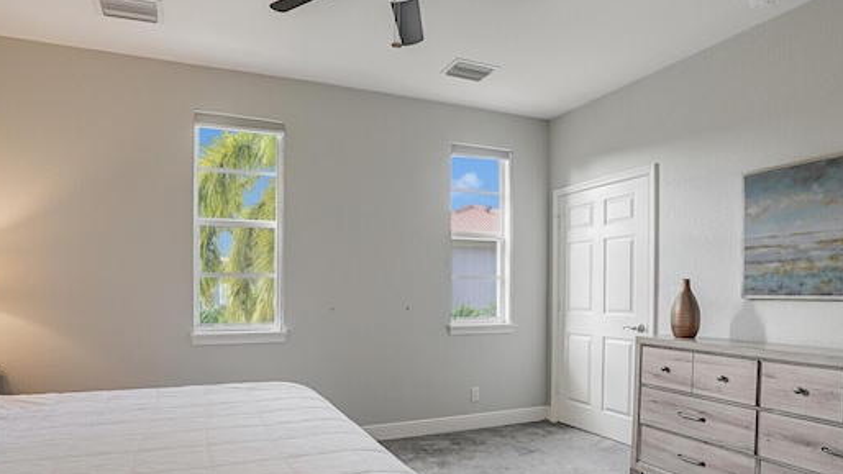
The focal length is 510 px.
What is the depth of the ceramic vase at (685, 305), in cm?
319.7
